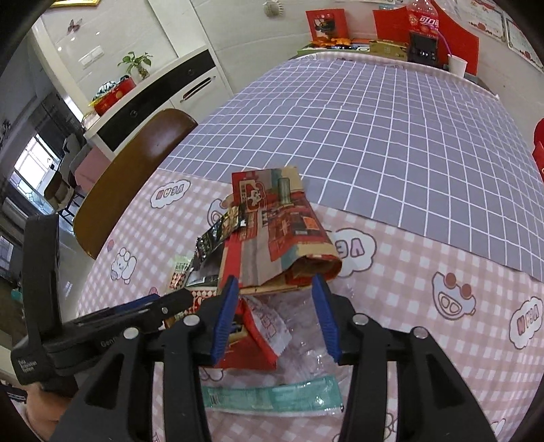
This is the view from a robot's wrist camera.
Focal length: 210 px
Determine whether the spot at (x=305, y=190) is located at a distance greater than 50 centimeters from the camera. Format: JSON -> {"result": false}
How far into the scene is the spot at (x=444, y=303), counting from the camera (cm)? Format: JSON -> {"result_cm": 14.8}
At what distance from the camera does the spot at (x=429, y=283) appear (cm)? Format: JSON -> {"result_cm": 16.4}
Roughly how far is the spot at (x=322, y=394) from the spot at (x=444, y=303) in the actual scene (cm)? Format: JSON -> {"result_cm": 14.7}
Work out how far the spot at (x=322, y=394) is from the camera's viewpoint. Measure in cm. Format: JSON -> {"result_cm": 13.7}
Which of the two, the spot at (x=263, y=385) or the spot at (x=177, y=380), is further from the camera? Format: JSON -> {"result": "spot at (x=263, y=385)"}
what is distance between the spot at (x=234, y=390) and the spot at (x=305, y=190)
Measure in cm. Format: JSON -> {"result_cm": 24.7}
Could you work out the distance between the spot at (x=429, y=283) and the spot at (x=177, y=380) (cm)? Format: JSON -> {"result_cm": 22.1}
